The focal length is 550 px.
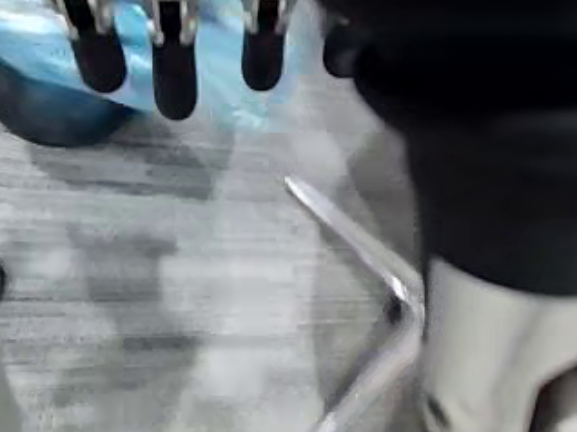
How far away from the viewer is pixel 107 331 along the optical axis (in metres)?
0.56

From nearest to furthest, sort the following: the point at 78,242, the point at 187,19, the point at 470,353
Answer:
the point at 470,353, the point at 187,19, the point at 78,242

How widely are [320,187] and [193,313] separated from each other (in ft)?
0.76

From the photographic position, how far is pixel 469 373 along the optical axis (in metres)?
0.07

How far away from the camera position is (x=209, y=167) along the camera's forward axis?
641 mm

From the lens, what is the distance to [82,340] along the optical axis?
548mm

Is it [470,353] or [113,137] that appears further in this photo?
[113,137]

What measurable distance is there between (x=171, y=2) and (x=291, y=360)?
1.892ft

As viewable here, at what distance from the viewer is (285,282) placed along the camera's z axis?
673mm

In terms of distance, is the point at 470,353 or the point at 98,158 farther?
the point at 98,158

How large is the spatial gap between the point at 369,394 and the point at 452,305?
2.141 feet

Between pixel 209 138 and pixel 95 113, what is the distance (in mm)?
169

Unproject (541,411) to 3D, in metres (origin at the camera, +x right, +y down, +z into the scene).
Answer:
(0.030, 0.024, 0.071)

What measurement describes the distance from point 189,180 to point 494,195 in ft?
1.94

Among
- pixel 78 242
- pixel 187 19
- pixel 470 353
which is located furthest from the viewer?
pixel 78 242

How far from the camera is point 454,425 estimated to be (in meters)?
0.08

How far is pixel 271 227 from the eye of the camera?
26.44 inches

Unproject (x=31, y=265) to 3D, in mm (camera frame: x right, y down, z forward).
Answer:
(-261, 50, 531)

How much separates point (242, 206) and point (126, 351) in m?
0.21

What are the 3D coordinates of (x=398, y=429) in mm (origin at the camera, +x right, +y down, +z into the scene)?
(138, 272, 726)

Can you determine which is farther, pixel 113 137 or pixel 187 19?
pixel 113 137

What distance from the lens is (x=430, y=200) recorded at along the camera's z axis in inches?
2.38

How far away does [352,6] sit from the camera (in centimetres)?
5.5
